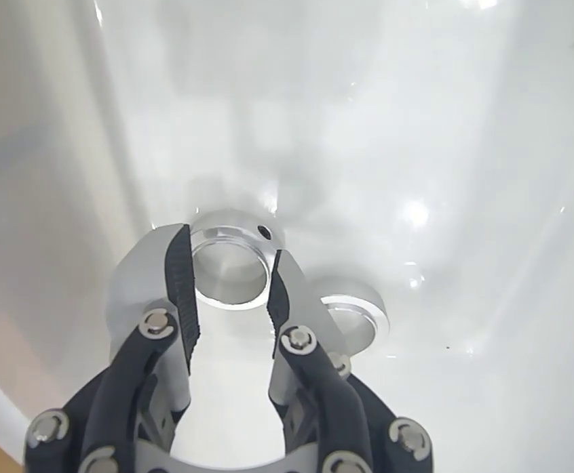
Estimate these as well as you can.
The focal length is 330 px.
I need to know which is nearer the camera, the spot at (540, 380) or the spot at (570, 237).
Answer:
the spot at (570, 237)
Estimate the distance from the camera to the spot at (160, 320).
Answer:
approximately 8.1cm
How far away from the viewer does the spot at (178, 210) sit?
Answer:
approximately 14.8cm
What is the true 3D distance from the spot at (292, 160) to the spot at (178, 210)?
Answer:
approximately 5.7cm
